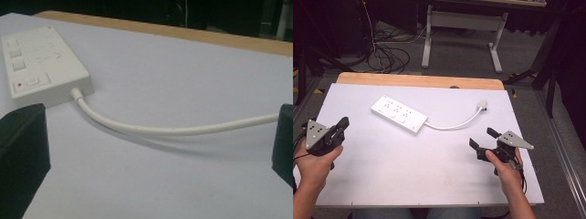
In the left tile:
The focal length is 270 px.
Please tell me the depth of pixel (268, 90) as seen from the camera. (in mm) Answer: Depth: 296 mm.
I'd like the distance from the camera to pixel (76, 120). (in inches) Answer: I'd say 10.6 in.
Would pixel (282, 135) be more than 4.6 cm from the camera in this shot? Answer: yes
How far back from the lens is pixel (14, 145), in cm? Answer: Pixel (14, 145) sits about 7.0 cm away.
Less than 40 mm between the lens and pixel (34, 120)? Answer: no
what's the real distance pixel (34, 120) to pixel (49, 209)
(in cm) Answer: 12.7 cm
